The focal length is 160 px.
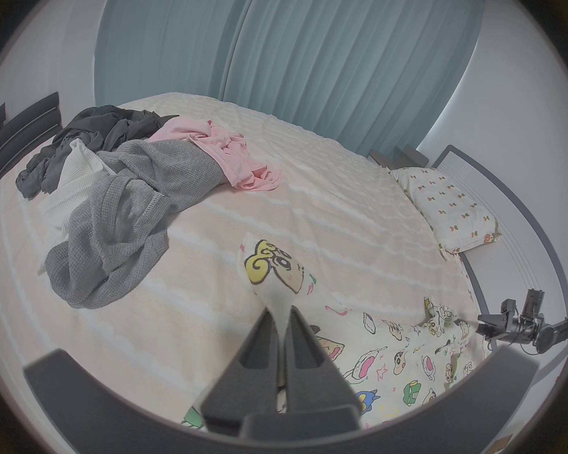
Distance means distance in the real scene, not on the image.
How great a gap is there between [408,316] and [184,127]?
1.827ft

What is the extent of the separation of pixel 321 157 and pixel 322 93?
765 mm

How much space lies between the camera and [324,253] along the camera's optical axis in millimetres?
268

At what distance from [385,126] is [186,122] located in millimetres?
1473

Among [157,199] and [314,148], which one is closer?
[157,199]

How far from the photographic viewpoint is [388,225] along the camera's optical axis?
42.8cm

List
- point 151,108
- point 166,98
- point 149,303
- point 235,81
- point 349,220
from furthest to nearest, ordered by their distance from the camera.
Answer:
point 235,81 > point 166,98 > point 151,108 > point 349,220 > point 149,303

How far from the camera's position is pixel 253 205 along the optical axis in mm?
288

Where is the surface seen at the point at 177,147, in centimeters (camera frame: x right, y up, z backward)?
(-17.6, 13.1, -21.5)

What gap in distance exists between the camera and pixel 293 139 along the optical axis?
2.141 ft

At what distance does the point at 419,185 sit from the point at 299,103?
0.983 meters

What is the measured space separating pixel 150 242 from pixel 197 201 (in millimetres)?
106

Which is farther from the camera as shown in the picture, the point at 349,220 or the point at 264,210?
the point at 349,220

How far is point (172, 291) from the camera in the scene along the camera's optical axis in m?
0.150

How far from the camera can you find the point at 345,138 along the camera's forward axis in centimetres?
118.8

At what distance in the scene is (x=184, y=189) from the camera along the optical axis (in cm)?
21.9

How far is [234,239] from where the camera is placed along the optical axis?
0.225 meters

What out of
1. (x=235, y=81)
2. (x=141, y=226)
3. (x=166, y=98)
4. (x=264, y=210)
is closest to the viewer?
(x=141, y=226)

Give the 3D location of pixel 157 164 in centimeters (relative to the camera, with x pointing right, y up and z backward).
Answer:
(-18.9, 9.3, -19.1)

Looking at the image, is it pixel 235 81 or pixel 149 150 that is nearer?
pixel 149 150

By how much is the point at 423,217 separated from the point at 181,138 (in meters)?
0.956

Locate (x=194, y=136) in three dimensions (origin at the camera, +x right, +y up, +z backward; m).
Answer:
(-0.160, 0.161, -0.237)

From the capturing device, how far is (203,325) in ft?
0.457
